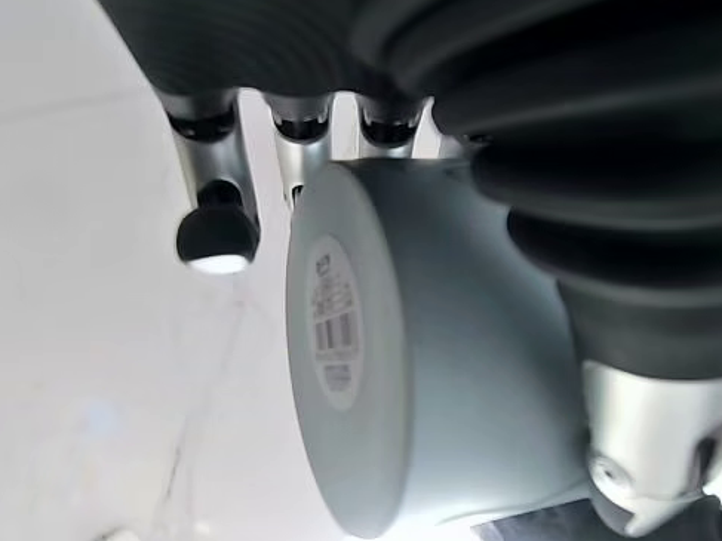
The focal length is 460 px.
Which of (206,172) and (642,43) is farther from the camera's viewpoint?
(206,172)

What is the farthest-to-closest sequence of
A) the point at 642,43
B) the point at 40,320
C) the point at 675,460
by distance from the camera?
1. the point at 40,320
2. the point at 675,460
3. the point at 642,43

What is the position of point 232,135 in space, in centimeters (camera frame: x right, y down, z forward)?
(-3.2, -3.3, 12.2)

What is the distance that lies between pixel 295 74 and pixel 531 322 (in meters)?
0.059

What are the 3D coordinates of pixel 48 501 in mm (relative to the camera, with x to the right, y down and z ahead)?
(-347, 257, 506)

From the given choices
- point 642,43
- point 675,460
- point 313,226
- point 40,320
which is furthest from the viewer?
point 40,320

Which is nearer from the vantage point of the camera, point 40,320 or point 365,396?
point 365,396

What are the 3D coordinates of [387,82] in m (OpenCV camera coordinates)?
(0.005, -0.033, 0.087)

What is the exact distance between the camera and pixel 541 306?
0.085 m

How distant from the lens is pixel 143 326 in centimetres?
62.0

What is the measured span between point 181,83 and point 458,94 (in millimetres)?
54

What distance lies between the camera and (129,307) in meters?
0.617

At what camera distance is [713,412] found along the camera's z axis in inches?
2.40

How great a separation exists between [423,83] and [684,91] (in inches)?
1.23

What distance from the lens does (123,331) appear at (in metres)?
0.605

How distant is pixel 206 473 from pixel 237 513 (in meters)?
0.073

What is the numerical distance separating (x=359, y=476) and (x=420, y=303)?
0.046m

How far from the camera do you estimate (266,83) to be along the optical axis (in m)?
0.086

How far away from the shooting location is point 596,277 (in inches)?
2.24

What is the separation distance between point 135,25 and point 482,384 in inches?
3.09

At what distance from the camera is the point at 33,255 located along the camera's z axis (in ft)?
1.878

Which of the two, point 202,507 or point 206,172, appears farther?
point 202,507

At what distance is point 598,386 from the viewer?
0.068 metres
